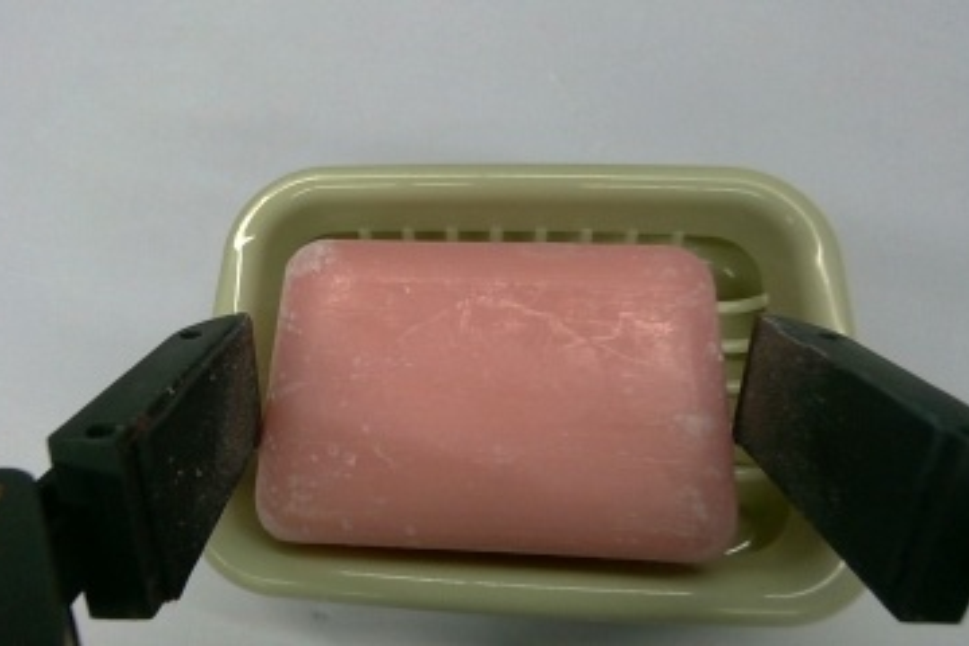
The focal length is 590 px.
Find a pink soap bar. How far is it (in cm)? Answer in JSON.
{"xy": [493, 421], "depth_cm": 9.4}
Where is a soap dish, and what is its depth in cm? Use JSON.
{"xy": [725, 211], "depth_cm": 11.8}
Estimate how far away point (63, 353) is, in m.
0.151
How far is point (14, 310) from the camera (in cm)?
15.6
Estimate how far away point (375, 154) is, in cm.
16.3
